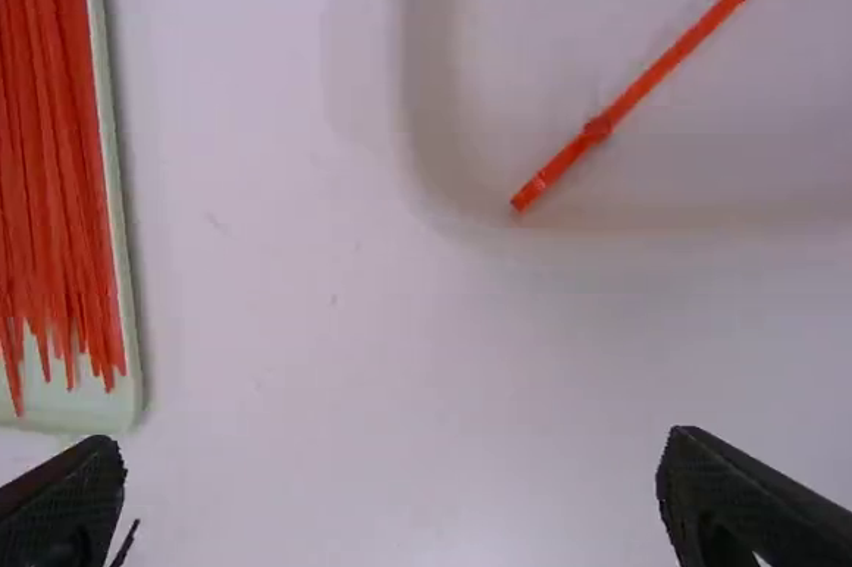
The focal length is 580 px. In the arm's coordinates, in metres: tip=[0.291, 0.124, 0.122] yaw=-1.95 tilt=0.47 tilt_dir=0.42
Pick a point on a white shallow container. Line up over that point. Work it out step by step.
White shallow container: at (542, 0)
Where the gripper would land: (523, 288)
Offset right in the image ≈ 0.006 m
Offset up in the image ≈ 0.115 m
Image right, in the arm's axes = (cos(yaw), sin(yaw)) = (cos(-1.95), sin(-1.95)) = (-0.370, -0.929)
Image up, in the arm's axes = (-sin(yaw), cos(yaw)) = (0.929, -0.370)
Move = offset right × image right + offset up × image up = 0.006 × (-0.370, -0.929) + 0.115 × (0.929, -0.370) = (0.105, -0.048) m
Goal = tip + move = (0.291, 0.124) + (0.105, -0.048) = (0.396, 0.076) m
Distance to move = √(0.105² + (-0.048)²) = 0.115 m
Lined up already (within 0.02 m)? 0.115 ≥ 0.02, so no
